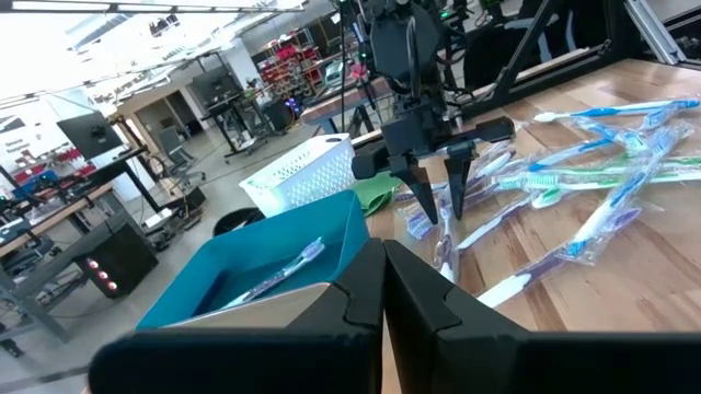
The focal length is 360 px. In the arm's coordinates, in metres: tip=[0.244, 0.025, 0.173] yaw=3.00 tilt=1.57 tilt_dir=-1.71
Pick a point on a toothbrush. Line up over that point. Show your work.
Toothbrush: pixel (314, 247)
Spot straight below the gripper: below the picture
Offset right in the picture ~ -0.128 m
Offset up in the picture ~ 0.336 m
Picture right, in the arm's axes = (cos(yaw), sin(yaw)) = (cos(3.00), sin(3.00)) = (-0.990, 0.141)
Picture up, in the arm's axes = (-sin(yaw), cos(yaw)) = (-0.141, -0.990)
Move = offset right * picture right + offset up * picture up = -0.128 * (-0.990, 0.141) + 0.336 * (-0.141, -0.990) = (0.079, -0.351) m
New position = tip + move = (0.244, 0.025) + (0.079, -0.351) = (0.323, -0.326) m
Length of the move = sqrt(0.079**2 + (-0.351)**2) = 0.360 m
Lined up before moving (within 0.02 m)? 0.360 >= 0.02, so no
